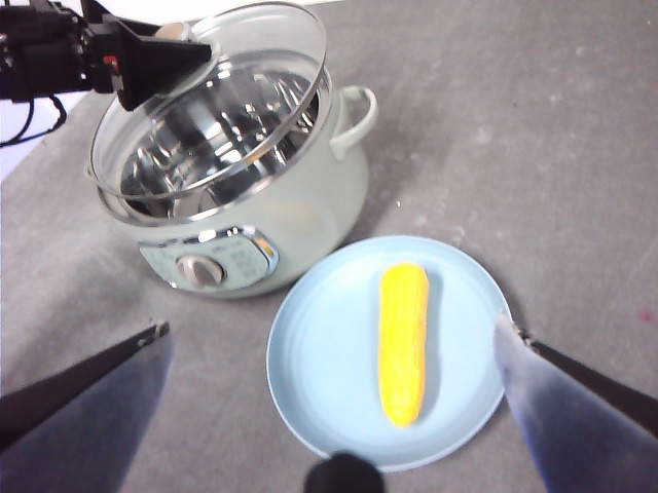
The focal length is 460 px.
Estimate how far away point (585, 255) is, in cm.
38.8
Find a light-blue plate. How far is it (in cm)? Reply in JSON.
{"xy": [323, 343], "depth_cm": 40.8}
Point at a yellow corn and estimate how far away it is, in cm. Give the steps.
Location: (405, 285)
Opposite edges: (400, 425), (405, 263)
Apparent span = √((405 − 400)² + (425 − 263)²) = 162 px
Physical span ≈ 12.8 cm
Depth = focal length × physical span ÷ apparent span = 460 × 12.8 ÷ 162 = 36.3 cm
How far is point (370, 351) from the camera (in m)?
0.389
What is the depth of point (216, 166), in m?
0.503
